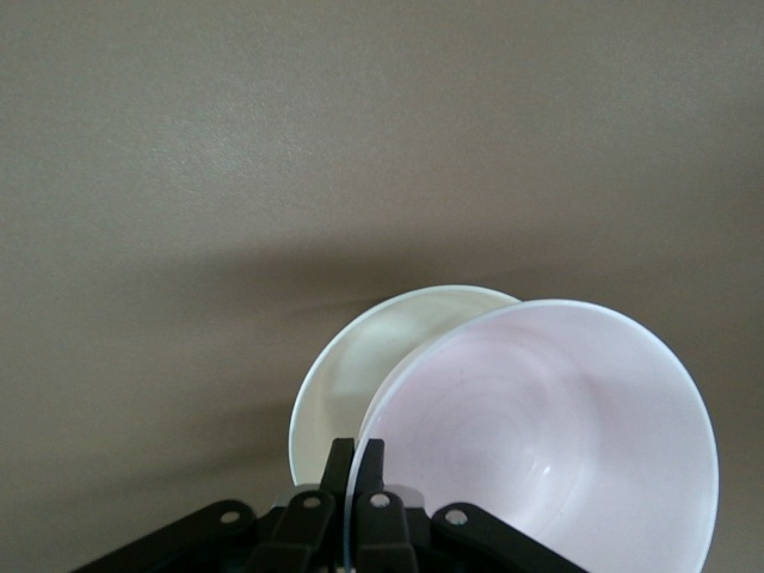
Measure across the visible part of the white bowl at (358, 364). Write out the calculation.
Real span ~ 9.7 cm
Edge pixels: (287, 443), (464, 286)
Span in pixels = sqrt((464 - 287)**2 + (443 - 286)**2) = 237 px
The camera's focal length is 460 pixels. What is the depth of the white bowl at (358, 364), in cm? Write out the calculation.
Depth = focal length * real span / span in pixels = 460 * 9.7 / 237 = 18.8 cm
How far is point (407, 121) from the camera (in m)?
0.198
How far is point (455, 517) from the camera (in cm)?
10.9
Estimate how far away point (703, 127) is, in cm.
22.1
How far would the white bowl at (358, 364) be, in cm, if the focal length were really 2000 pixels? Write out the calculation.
Depth = focal length * real span / span in pixels = 2000 * 9.7 / 237 = 81.9 cm
